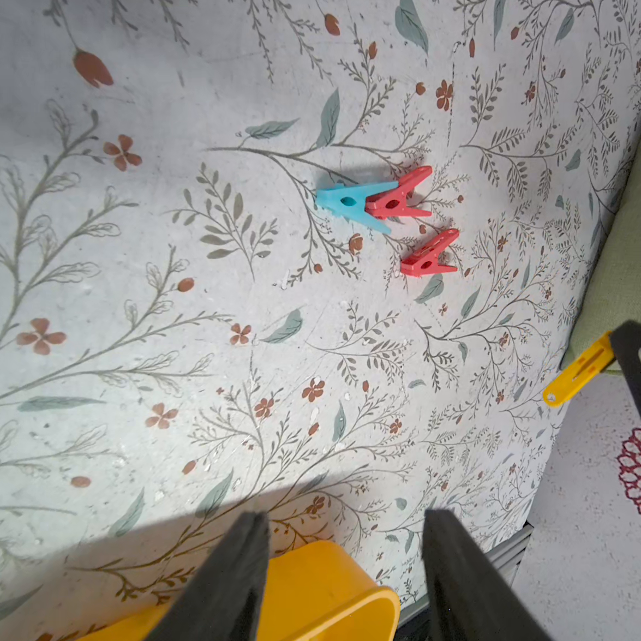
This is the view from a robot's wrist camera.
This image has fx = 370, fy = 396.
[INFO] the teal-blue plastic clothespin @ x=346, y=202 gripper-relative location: left: 5 mm / up: 51 mm / forward: 155 mm
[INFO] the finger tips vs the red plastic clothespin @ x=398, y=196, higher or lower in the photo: lower
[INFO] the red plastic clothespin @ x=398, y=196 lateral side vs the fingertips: right
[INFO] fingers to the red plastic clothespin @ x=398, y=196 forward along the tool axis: 172 mm
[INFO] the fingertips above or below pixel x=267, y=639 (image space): above
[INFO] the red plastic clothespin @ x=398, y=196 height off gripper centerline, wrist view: up: 51 mm
